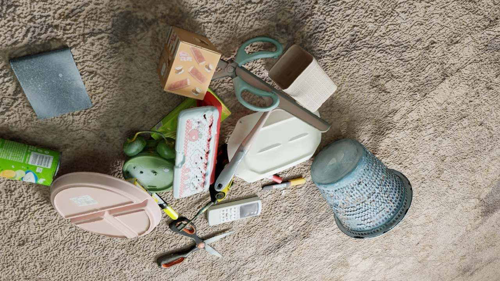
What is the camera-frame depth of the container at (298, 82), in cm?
76.9
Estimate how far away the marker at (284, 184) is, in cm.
97.2
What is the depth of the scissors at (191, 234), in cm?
97.6
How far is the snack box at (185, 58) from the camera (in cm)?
65.5
